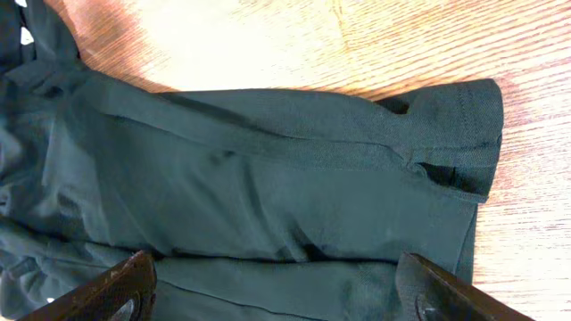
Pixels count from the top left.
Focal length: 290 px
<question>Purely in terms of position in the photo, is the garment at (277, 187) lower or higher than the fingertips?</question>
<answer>higher</answer>
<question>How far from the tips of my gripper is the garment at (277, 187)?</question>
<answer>13.2cm</answer>
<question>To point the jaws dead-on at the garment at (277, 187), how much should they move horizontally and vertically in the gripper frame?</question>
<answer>0.5cm to the left; 4.2cm down</answer>
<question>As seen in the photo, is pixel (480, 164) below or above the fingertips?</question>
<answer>above</answer>
